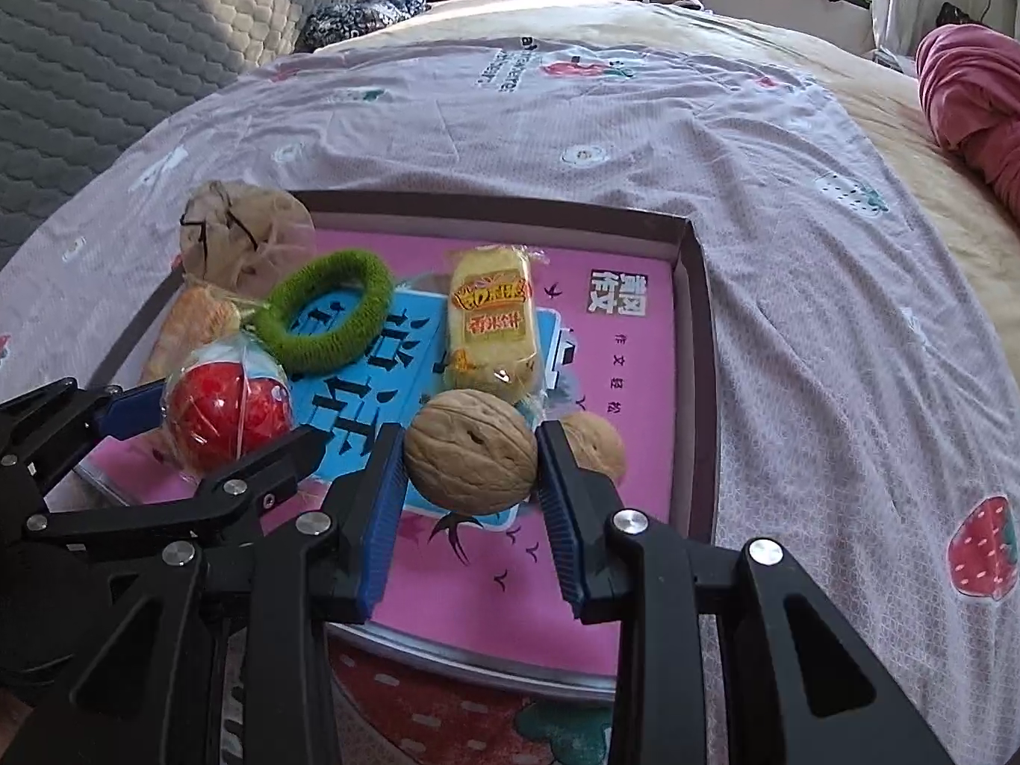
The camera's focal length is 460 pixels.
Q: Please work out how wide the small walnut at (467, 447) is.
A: 0.032 m
